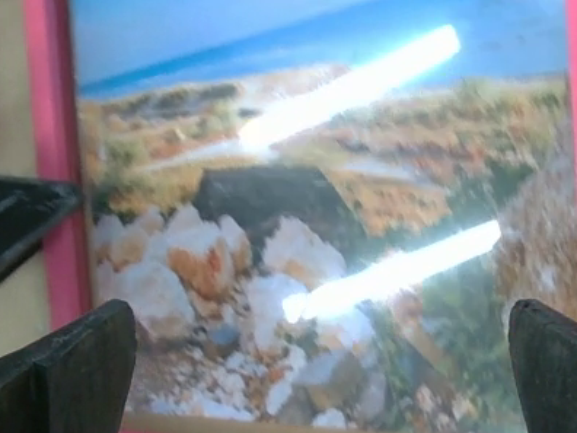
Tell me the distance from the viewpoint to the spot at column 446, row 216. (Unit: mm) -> 270 mm
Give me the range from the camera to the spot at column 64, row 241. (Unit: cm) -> 39.7 cm
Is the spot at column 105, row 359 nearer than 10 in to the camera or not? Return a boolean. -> true
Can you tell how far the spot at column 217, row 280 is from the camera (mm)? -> 344 mm
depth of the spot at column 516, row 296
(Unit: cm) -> 25.3 cm
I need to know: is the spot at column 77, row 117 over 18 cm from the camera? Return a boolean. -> true
